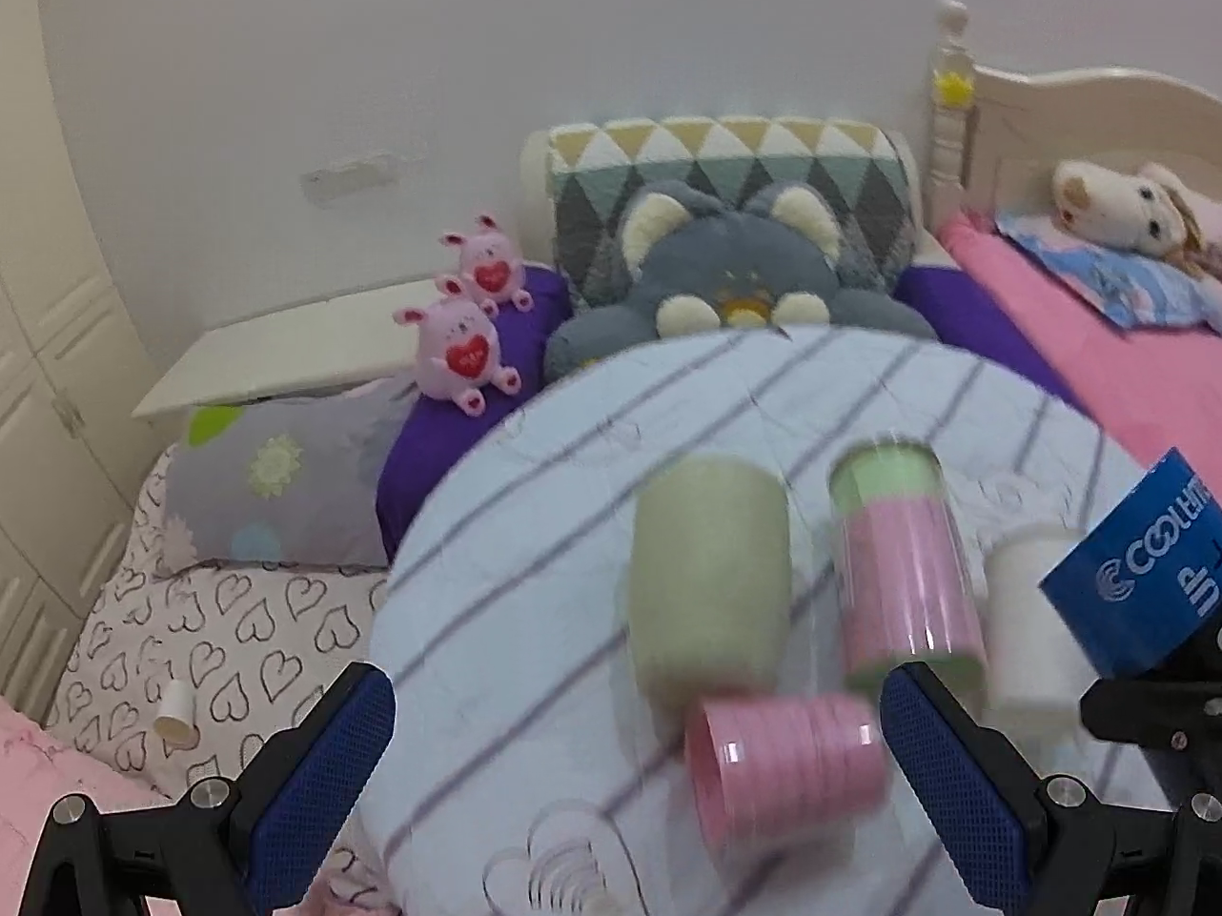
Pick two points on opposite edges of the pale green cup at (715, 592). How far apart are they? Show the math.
Actual span ≈ 7.3 cm
Edges: (626, 592), (792, 592)
Span in pixels = 792 − 626 = 166 px
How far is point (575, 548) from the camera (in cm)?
33.3
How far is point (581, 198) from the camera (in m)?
0.933
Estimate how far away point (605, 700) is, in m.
0.265
